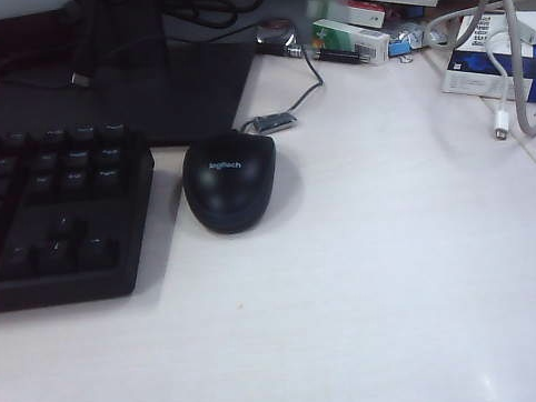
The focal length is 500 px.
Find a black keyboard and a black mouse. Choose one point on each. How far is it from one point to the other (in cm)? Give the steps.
Black keyboard: at (36, 212), depth: about 29.8 cm
Black mouse: at (229, 180), depth: about 31.7 cm
Offset in the image plane: about 11.2 cm
Depth offset = 31.7 - 29.8 = 1.9 cm
Straight-line distance = sqrt(offset in the image plane^2 + depth offset^2) = sqrt(11.2^2 + 1.9^2) = 11.4 cm
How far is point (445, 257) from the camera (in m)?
0.303
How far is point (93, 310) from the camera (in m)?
0.275
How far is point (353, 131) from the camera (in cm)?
42.9
